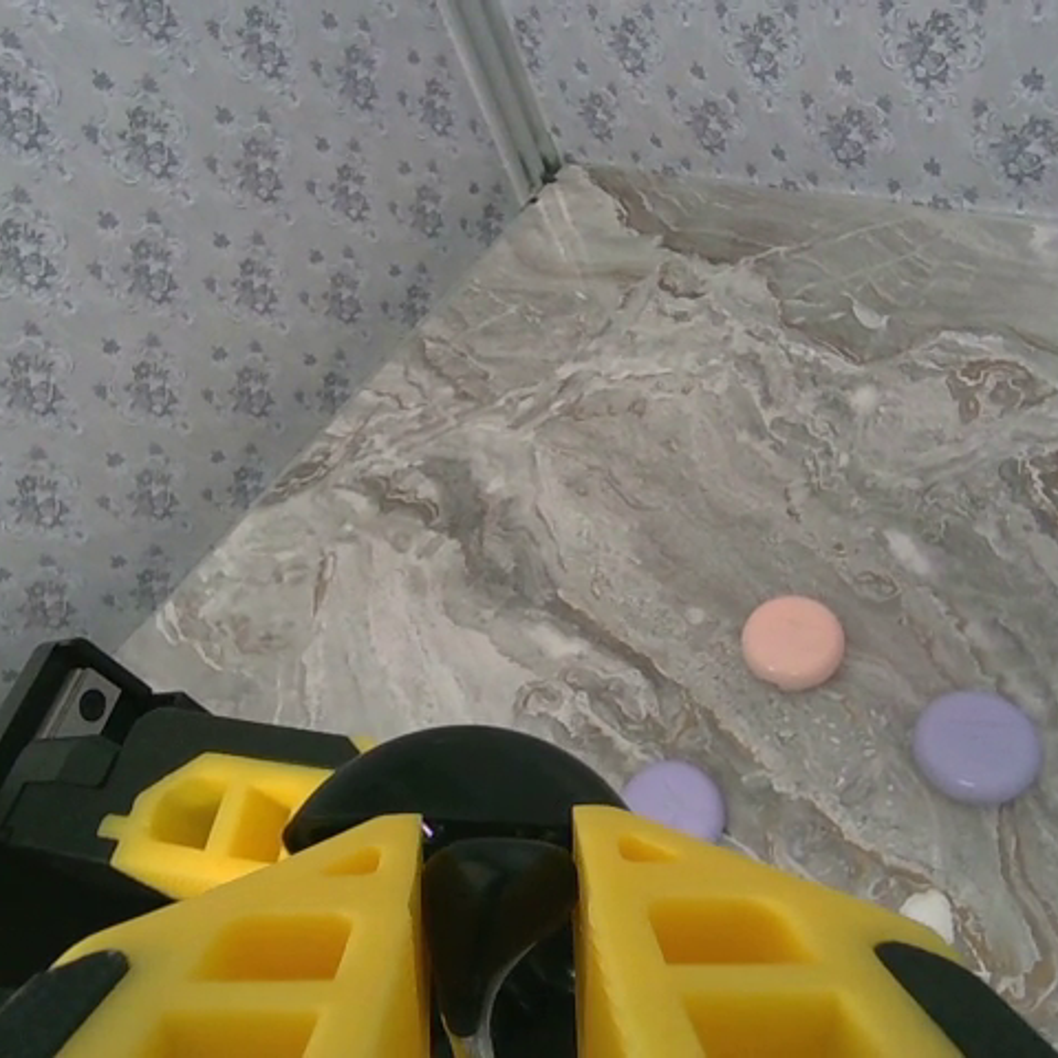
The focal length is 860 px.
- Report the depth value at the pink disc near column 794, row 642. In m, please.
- 0.426 m
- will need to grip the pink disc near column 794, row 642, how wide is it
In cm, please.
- 4.9 cm
